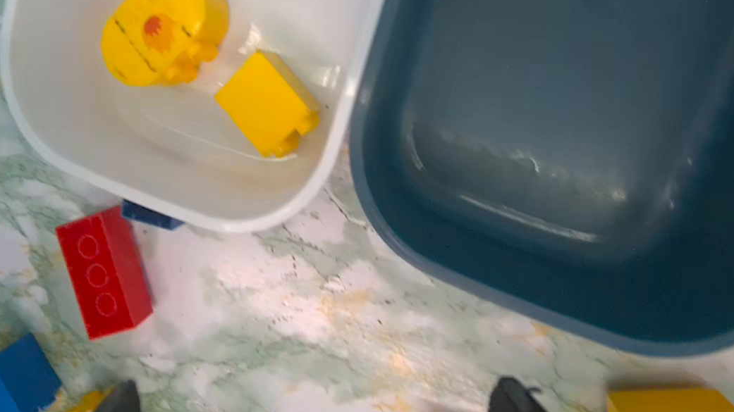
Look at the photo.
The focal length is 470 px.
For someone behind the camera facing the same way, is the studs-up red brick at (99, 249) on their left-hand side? Yes.
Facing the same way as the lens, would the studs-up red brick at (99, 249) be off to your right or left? Left.
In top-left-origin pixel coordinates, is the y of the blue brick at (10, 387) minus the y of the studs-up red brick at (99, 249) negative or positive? Positive.
